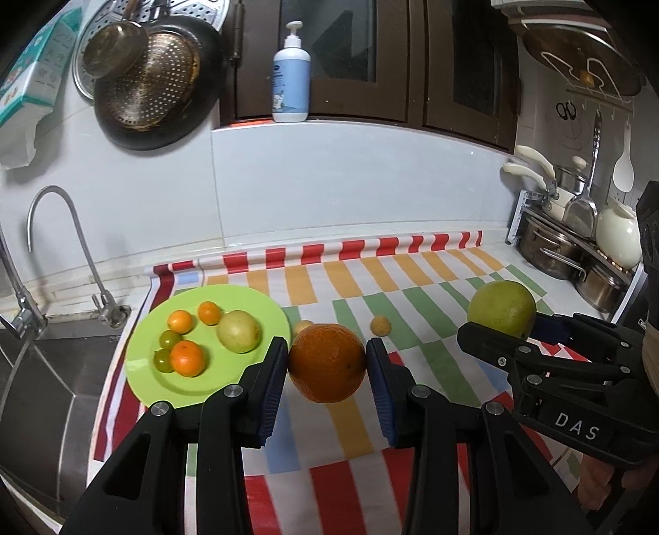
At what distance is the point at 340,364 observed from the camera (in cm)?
10.4

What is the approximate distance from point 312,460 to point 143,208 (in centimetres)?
44.1

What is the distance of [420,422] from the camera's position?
0.064 metres

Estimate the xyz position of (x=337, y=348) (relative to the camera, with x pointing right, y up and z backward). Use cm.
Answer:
(0.5, -3.0, -10.6)

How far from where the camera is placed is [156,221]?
358mm

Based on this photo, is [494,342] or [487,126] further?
[487,126]

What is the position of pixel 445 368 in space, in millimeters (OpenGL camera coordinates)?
(144, -108, -271)

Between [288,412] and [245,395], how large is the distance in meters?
0.182

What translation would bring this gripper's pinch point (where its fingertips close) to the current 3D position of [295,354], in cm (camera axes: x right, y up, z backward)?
(-1.3, 0.1, 2.2)

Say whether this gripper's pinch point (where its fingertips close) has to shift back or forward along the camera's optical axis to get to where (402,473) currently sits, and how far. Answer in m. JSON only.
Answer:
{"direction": "forward", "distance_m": 0.041}

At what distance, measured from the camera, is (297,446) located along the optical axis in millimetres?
196

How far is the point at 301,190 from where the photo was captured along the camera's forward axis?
0.408 metres

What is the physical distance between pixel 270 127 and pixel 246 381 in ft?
1.228

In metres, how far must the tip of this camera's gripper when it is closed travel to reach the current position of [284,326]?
0.181

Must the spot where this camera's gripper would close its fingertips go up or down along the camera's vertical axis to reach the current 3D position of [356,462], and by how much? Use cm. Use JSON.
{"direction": "down", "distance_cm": 13.0}

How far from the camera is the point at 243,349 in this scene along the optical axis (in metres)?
0.267

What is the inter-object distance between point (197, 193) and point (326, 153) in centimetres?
22.2

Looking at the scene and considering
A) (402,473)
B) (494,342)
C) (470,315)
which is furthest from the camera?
(402,473)

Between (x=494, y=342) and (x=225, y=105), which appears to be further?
(x=225, y=105)

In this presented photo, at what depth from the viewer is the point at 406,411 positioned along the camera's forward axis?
0.222ft

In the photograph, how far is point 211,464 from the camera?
4.3 centimetres

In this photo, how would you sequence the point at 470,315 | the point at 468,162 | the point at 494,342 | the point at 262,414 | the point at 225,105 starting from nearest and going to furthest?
the point at 262,414 → the point at 494,342 → the point at 470,315 → the point at 225,105 → the point at 468,162

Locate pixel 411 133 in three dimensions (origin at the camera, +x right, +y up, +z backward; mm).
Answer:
(157, 270, -391)

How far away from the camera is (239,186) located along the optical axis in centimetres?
37.4

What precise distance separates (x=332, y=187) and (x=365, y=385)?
1.052 feet

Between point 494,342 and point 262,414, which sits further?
point 494,342

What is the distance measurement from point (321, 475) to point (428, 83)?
67.0 centimetres
